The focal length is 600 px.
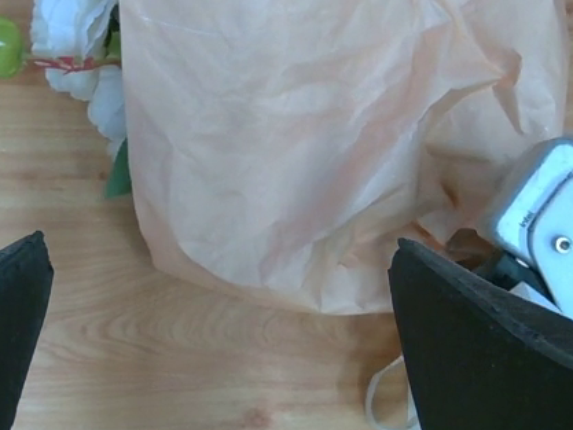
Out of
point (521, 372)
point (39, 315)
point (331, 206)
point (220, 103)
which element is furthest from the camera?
point (331, 206)

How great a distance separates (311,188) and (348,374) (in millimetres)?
147

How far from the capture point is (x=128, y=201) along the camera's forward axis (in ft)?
1.025

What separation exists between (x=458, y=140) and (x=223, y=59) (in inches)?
4.45

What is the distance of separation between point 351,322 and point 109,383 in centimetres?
14.1

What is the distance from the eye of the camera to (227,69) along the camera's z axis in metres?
0.231

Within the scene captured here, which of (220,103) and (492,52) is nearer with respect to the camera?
(220,103)

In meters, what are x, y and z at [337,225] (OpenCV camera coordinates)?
(0.021, 0.004, 0.259)

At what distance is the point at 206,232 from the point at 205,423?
0.134m

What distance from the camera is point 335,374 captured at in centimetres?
35.2

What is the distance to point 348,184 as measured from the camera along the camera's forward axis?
0.257 m

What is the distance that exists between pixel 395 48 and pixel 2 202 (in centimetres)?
20.6

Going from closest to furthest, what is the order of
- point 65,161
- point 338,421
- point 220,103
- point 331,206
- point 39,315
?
1. point 39,315
2. point 220,103
3. point 331,206
4. point 65,161
5. point 338,421

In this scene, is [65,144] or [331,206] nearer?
[331,206]

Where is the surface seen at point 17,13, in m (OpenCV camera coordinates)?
(-0.142, -0.107, 0.294)

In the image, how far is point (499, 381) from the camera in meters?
0.097

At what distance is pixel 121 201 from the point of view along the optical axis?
31.2 cm

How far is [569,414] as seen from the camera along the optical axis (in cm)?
7.9

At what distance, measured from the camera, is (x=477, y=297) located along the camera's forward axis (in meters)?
0.108

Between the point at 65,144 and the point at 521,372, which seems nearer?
the point at 521,372

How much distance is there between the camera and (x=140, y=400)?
31.4 cm

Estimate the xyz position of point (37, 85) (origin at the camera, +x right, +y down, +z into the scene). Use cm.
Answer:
(-13.1, -6.8, 29.7)

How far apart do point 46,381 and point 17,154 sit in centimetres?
11.8
